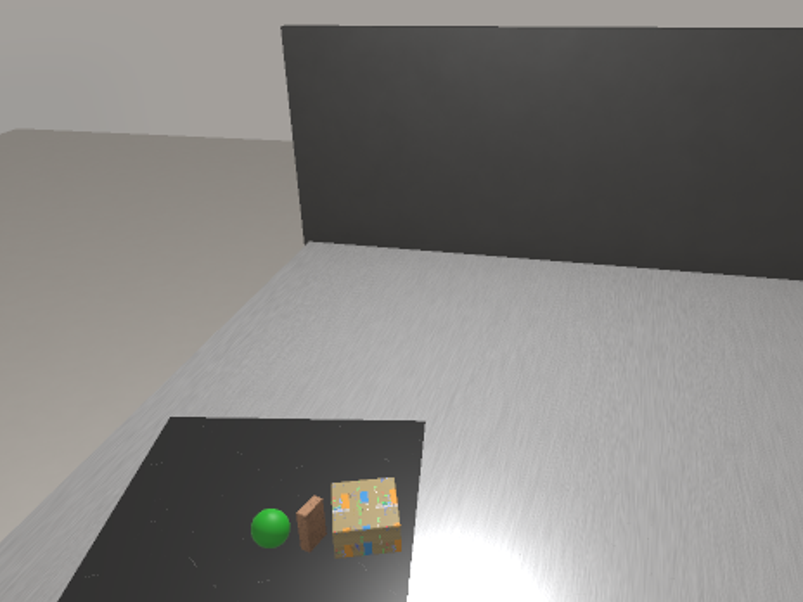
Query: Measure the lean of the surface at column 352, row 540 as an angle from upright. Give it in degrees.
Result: 1 degree.
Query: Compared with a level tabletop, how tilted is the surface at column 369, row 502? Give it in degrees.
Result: 0 degrees.
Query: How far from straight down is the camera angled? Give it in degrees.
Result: 63 degrees.
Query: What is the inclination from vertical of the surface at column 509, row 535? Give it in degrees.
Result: 90 degrees.
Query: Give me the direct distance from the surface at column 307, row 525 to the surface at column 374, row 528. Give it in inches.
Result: 3 inches.
